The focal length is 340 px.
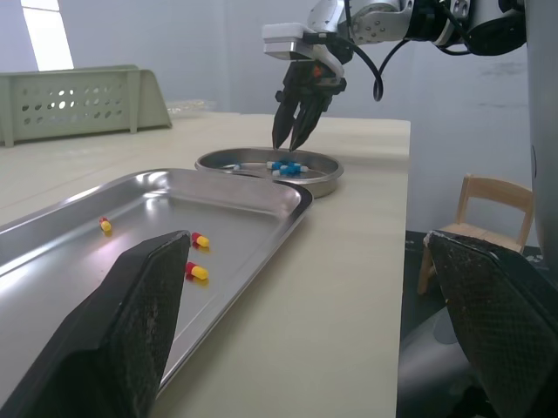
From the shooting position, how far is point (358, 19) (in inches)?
16.20

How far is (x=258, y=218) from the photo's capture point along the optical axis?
32.7cm

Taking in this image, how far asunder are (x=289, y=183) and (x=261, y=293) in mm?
125

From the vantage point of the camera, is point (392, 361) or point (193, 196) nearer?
point (392, 361)

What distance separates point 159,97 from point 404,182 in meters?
0.514

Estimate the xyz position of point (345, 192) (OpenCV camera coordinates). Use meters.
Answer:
(0.076, -0.020, 0.403)

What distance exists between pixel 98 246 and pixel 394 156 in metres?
0.427

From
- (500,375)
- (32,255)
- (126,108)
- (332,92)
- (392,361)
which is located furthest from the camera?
(126,108)

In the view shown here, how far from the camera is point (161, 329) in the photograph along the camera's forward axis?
77 mm

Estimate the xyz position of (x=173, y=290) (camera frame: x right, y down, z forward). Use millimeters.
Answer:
(-27, 20, 86)

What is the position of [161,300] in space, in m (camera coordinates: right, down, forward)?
(-0.027, 0.021, 0.077)

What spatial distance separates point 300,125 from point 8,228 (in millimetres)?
324

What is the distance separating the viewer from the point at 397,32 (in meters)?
0.420

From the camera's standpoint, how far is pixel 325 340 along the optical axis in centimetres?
19.9

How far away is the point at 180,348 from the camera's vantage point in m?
0.164

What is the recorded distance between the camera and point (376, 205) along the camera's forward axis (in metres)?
0.370

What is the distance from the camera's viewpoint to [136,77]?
642 millimetres

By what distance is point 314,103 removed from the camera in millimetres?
436

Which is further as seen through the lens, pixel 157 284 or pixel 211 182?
pixel 211 182

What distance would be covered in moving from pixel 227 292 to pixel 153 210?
189 millimetres

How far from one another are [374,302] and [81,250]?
24.3 centimetres

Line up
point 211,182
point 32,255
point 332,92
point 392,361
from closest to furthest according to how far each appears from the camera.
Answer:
point 392,361 < point 32,255 < point 211,182 < point 332,92
